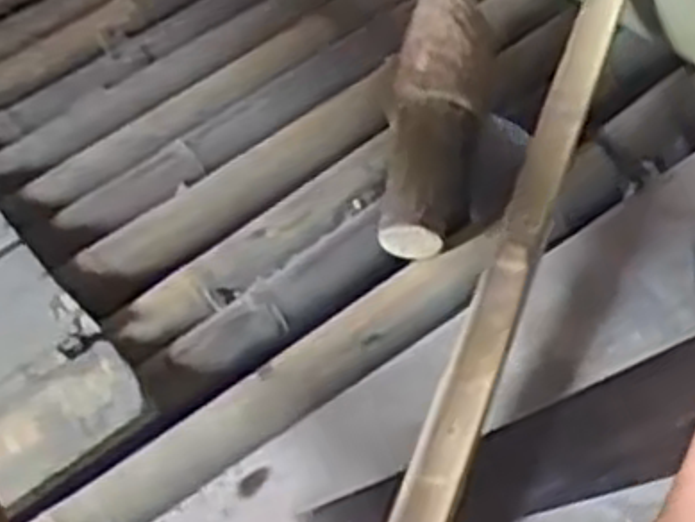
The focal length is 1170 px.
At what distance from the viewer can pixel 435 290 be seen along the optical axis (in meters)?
0.922

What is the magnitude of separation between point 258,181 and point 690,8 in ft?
1.336

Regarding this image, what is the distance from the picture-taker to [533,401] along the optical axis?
0.825m

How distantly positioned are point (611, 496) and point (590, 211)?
0.895 ft

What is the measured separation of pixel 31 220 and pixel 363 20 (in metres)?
0.365

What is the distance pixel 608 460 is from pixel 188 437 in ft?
0.990

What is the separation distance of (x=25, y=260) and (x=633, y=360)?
0.492m

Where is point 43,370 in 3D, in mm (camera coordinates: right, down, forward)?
(-222, 81, 895)

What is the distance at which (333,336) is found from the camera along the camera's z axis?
905 millimetres

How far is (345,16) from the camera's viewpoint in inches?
45.20

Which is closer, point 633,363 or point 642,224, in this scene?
point 633,363

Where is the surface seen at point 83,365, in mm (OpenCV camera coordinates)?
(-194, 78, 896)

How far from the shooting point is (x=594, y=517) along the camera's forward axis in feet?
2.517

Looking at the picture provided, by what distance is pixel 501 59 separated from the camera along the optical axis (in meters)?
1.066

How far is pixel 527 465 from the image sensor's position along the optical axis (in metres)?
0.795

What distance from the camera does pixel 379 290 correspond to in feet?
3.056

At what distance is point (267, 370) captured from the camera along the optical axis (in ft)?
2.932

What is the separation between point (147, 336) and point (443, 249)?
24.0 centimetres

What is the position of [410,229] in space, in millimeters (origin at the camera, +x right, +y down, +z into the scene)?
(50, -25, 912)
